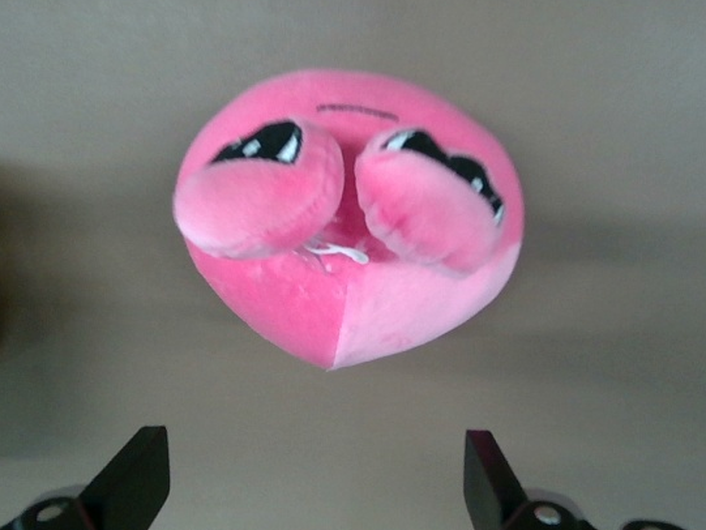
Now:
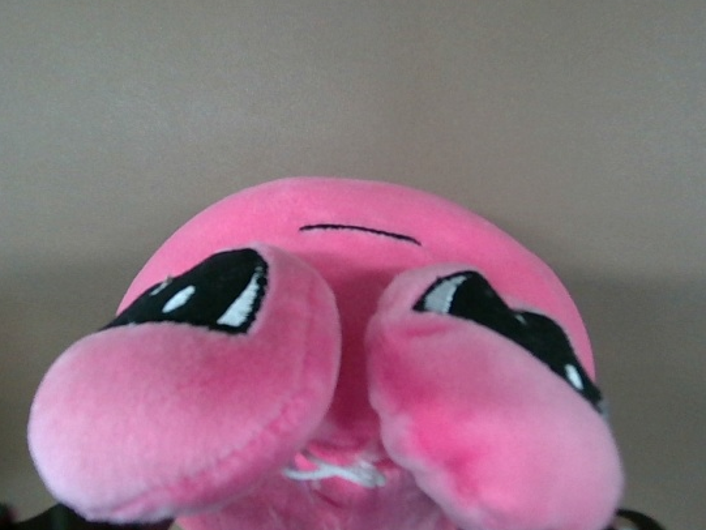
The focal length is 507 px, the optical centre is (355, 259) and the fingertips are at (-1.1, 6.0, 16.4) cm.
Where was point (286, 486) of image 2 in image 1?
[309, 269]
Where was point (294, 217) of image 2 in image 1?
[312, 100]
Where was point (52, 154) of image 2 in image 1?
[106, 45]
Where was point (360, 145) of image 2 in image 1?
[358, 39]
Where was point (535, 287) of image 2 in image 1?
[477, 147]
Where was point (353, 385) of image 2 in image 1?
[351, 203]
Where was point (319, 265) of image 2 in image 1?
[331, 132]
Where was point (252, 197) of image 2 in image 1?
[280, 84]
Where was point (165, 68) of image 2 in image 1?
out of view
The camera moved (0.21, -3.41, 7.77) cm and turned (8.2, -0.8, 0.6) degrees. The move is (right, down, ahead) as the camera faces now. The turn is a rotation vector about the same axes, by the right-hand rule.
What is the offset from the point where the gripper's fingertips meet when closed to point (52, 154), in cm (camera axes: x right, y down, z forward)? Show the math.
In image 1: (106, 45)
Lens distortion: small
Without the rotation = (106, 45) rotated by (-8.2, 0.8, -0.6) degrees = (124, 130)
Shift in x = 124 - 52 = 72 px
Pixels from centre = 124 - 355 = -231 px
Depth = (focal length · move right - pixels from centre · move ahead) / shift = (507 · 0.21 - (-231) · 7.77) / 72 = (106.47 - (-1794.87)) / 72 = 1901.34 / 72 = 26.4 cm
Right of the camera ≈ -16.0 cm
Down from the camera ≈ -5.5 cm
Offset = (right, down, depth) - fingertips = (-16.0, -5.5, 26.4) - (-1.1, 6.0, 16.4) = (-14.9, -11.5, 10.0) cm
Between the fingers? no
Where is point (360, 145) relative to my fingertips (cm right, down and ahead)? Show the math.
In image 1: (358, 39)
Lens distortion: small, but the shift is too small to rely on once the turn is undone
Depth by eye ≈ 25.2 cm
Right of the camera = (x - centre x) · depth / focal length = (360 - 355) · 25.2 / 507 = 0.2 cm
Down from the camera = (y - centre y) · depth / focal length = (145 - 259) · 25.2 / 507 = -5.7 cm
Offset = (right, down, depth) - fingertips = (0.2, -5.7, 25.2) - (-1.1, 6.0, 16.4) = (1.3, -11.7, 8.8) cm
Between the fingers? no
